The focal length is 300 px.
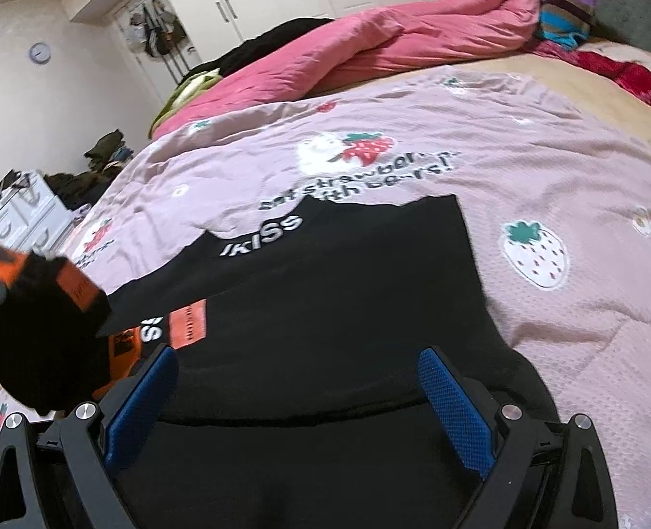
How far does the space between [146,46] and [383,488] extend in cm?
361.5

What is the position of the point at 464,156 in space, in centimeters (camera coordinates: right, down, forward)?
(16.5, -12.5, 30.4)

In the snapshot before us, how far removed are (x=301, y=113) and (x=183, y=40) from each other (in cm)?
278.0

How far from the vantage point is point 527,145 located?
10.88 inches

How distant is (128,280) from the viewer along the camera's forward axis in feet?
1.14

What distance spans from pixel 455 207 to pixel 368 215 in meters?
0.08

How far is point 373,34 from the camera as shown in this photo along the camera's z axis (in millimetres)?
675

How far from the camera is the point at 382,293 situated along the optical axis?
20.6cm

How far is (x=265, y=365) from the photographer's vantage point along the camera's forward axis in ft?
0.63

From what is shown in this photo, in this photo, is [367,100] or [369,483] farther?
[367,100]

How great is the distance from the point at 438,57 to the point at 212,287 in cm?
87.9

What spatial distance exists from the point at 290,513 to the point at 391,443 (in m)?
0.07

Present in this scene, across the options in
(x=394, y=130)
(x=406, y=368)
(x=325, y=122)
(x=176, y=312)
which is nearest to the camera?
(x=406, y=368)

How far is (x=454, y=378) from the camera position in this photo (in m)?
0.09

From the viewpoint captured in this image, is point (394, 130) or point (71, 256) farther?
point (71, 256)

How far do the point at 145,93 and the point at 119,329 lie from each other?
3.50 meters

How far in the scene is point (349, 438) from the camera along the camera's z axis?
0.14 m

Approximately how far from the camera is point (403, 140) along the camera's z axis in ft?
1.23

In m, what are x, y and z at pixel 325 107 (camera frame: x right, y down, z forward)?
(0.006, -0.339, 0.580)

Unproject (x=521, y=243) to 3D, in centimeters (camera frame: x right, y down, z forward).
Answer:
(16.2, -1.7, 20.5)

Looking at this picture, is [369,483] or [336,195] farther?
[336,195]

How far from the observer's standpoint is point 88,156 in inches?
64.15

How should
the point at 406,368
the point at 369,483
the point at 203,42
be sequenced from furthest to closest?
the point at 203,42 → the point at 406,368 → the point at 369,483
